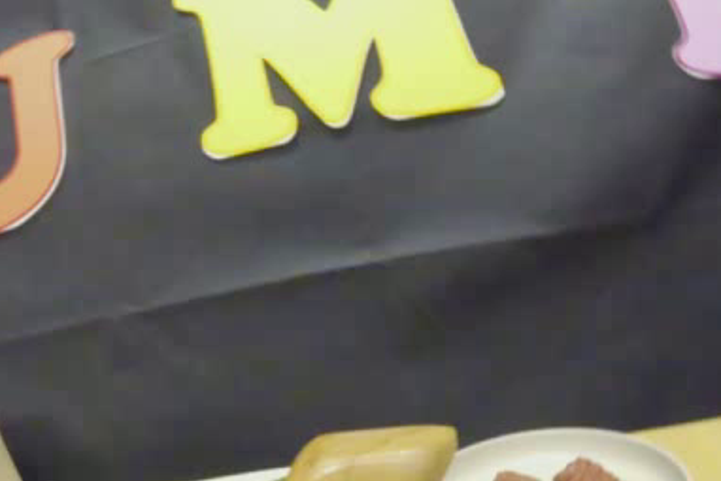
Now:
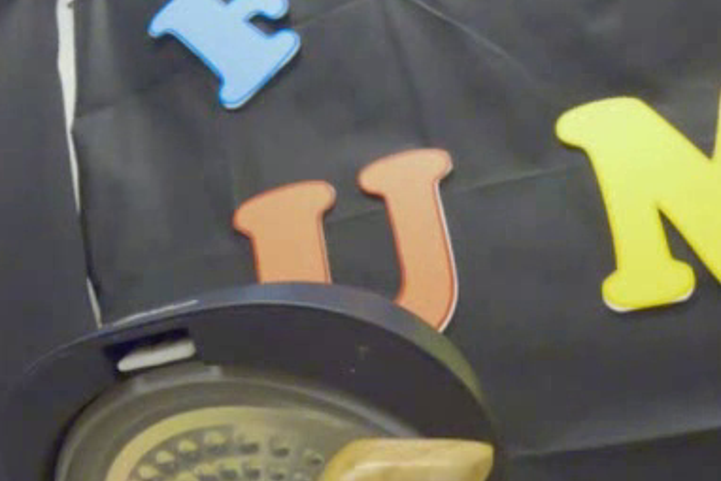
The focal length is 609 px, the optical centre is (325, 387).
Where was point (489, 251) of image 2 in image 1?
[100, 116]
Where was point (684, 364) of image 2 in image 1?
[295, 210]
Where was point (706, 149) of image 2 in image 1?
[322, 2]
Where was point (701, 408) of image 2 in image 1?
[303, 253]
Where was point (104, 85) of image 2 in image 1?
out of view
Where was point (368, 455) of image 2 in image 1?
moved
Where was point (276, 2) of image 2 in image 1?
out of view
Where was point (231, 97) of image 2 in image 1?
out of view
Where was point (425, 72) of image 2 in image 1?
out of view
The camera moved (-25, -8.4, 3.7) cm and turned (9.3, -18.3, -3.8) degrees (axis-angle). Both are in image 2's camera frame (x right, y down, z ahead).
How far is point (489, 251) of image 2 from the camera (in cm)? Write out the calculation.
In image 1: (100, 116)
Lens distortion: too large to triangulate
Estimated depth: about 72.5 cm
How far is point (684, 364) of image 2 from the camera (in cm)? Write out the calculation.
In image 1: (295, 210)
Lens distortion: too large to triangulate
Estimated depth: about 63.1 cm
